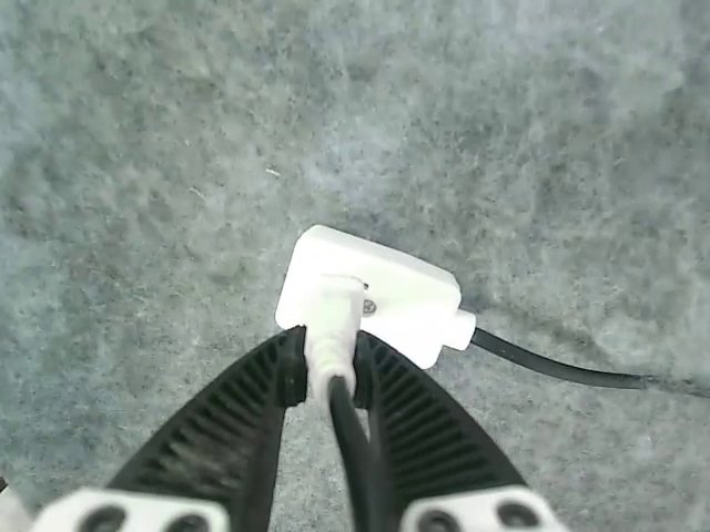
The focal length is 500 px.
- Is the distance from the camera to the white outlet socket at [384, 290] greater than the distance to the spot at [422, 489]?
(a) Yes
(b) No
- a
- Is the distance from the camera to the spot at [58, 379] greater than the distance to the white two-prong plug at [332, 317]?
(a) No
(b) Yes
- b
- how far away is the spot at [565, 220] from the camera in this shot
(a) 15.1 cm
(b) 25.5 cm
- a
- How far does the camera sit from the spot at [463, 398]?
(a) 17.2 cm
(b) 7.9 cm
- a
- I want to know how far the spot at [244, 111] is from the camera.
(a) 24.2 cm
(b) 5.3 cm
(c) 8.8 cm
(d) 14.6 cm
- d
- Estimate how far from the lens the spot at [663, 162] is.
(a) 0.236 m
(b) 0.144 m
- b
